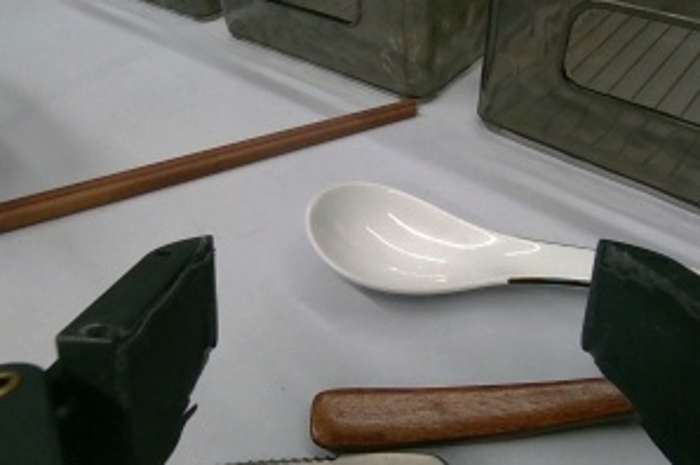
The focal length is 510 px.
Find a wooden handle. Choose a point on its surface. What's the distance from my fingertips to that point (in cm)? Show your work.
Where the fingertips would meet: at (390, 257), depth ~ 11.2 cm
Wooden handle: at (365, 419), depth ~ 13.5 cm
Ahead = object depth - fingertip depth = 13.5 - 11.2 = 2.3 cm
Right of the fingertips ~ -0.5 cm
Down from the fingertips ~ 4.4 cm
Distance = sqrt(ahead**2 + right**2 + down**2) = sqrt(2.3**2 + (-0.5)**2 + 4.4**2) = 5.0 cm
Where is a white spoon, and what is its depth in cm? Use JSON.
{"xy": [402, 247], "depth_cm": 17.2}
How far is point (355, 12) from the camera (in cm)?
22.9
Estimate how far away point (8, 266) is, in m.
0.199
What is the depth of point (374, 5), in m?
0.219
